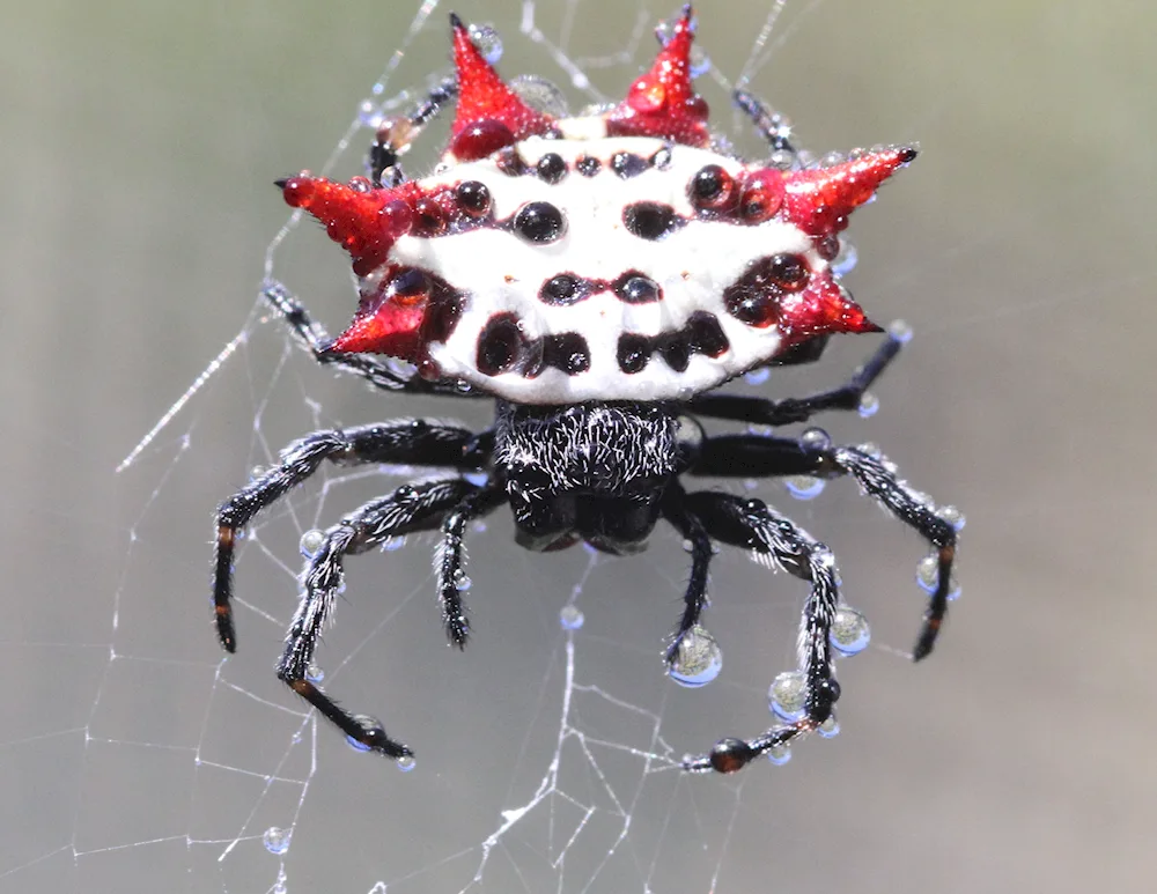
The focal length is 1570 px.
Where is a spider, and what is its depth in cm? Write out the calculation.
Position in the image: (589, 353)
Edge pixels: (219, 509), (896, 330)
Span in pixels = √((896 - 219)² + (509 - 330)²) = 700 px
Real span ≈ 1.1 cm
Depth = focal length · real span / span in pixels = 1570 · 1.1 / 700 = 2.5 cm
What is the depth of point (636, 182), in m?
0.025
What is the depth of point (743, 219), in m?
0.025
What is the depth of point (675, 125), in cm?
2.6
